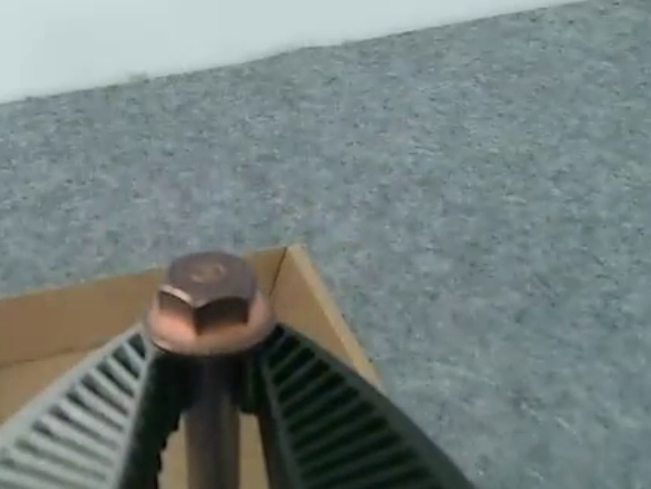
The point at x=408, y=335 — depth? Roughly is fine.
About 31 centimetres
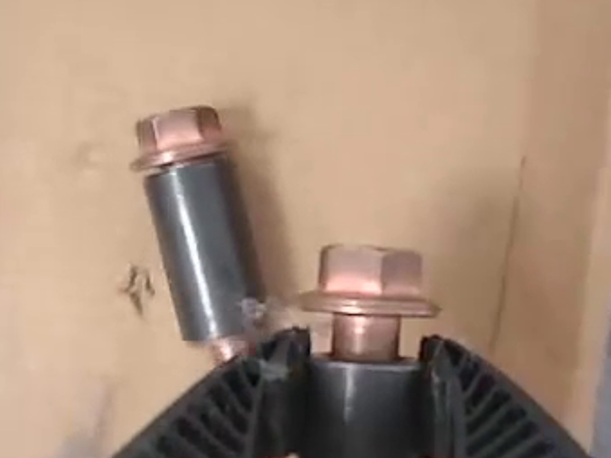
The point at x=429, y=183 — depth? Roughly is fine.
About 18 centimetres
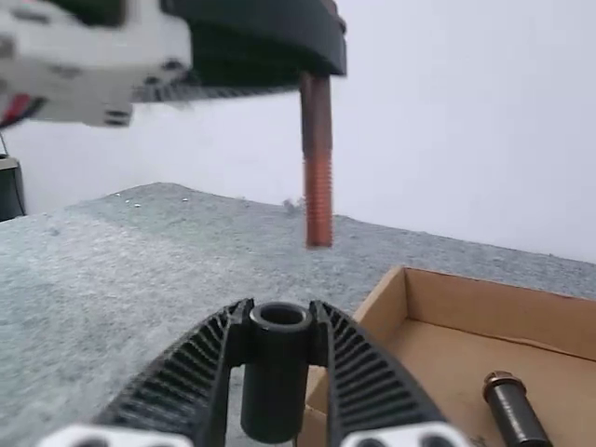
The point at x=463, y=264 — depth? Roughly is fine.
About 37 centimetres
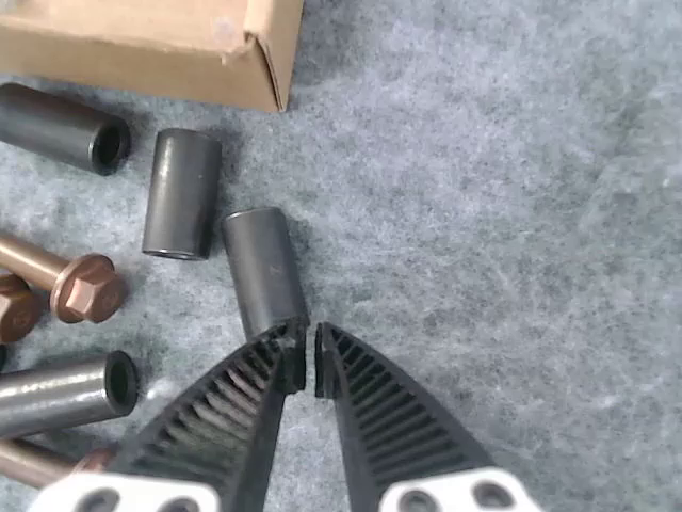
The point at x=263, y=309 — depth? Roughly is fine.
About 13 centimetres
